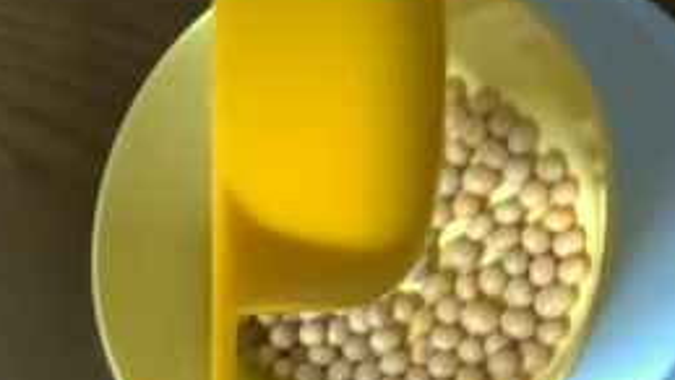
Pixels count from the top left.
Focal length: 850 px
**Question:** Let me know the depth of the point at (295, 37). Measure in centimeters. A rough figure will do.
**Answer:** 10 cm.

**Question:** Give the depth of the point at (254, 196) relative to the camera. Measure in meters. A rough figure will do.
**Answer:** 0.10 m.

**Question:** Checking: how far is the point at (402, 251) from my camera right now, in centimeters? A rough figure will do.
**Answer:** 11 cm.

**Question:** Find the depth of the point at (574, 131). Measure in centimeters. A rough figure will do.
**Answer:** 19 cm.

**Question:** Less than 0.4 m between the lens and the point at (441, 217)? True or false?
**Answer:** True.

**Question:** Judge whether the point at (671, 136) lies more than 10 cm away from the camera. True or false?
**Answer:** True.

